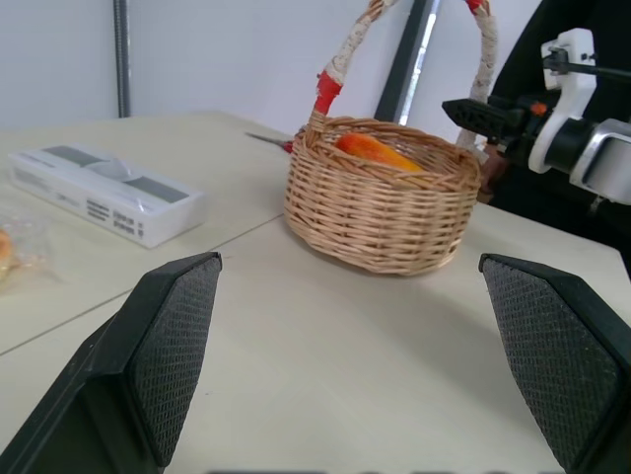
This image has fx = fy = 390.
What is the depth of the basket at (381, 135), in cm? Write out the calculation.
Actual size ≈ 16.7 cm
Endpoints: (313, 108), (480, 175)
Size in pixels = √((480 − 313)² + (175 − 108)²) = 180 px
Depth = focal length × actual size ÷ size in pixels = 390 × 16.7 ÷ 180 = 36.2 cm
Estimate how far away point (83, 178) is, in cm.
37.5
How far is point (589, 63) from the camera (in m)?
0.311
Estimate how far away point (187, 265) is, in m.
0.085
